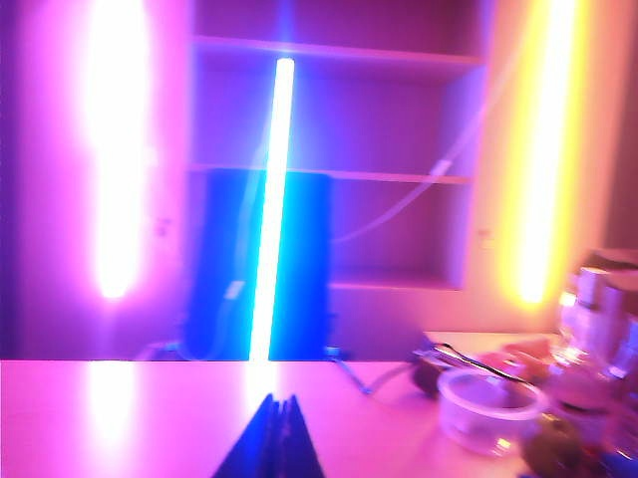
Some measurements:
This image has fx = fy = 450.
- need distance the surface at (506,316) to the surface at (350,200)
I need it in metres. Just the number.
= 0.72
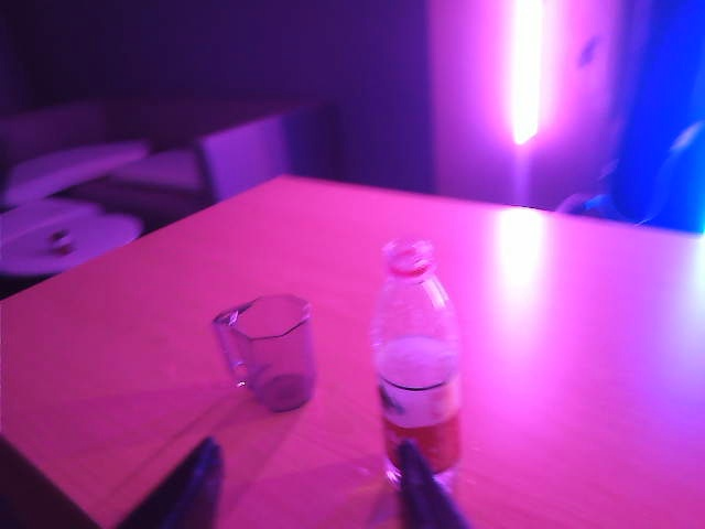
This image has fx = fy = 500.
- need distance the surface at (366,467) to the surface at (149,258)
I need it in metres. Just the number.
= 0.62
